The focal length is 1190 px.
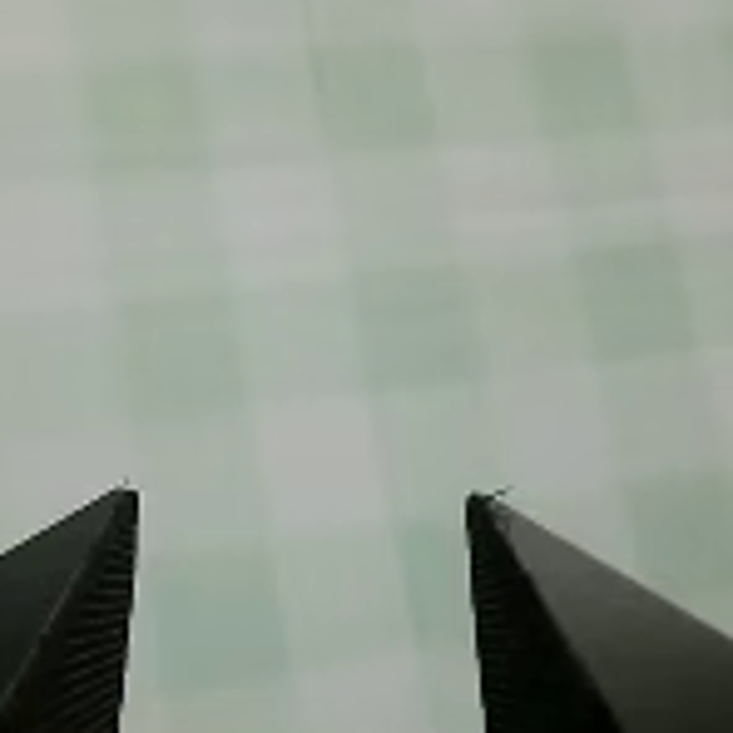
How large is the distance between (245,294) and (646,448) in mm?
141

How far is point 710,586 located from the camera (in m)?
0.39

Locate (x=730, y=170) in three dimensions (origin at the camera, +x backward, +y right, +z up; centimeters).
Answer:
(-42.4, 12.8, 6.9)

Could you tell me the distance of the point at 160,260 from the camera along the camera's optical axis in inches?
14.55

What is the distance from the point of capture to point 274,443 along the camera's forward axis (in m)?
0.37

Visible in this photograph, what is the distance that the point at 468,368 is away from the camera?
0.39 meters

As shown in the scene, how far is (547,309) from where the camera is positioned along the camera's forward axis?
0.40 metres

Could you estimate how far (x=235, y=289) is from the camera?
0.37m

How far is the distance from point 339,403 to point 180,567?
0.230 ft

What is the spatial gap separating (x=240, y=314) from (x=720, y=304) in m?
0.17

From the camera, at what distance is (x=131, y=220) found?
0.37m

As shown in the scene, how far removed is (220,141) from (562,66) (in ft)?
0.41

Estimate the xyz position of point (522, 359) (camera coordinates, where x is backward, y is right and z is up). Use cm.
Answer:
(-39.1, 5.1, 0.2)

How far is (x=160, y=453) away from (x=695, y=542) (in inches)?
6.90

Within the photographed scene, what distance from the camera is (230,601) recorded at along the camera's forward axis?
0.35 meters

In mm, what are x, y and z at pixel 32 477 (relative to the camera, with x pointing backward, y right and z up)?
(-347, -98, -33)

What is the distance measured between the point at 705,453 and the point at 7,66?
10.19 inches

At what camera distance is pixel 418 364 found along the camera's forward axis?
1.255 ft
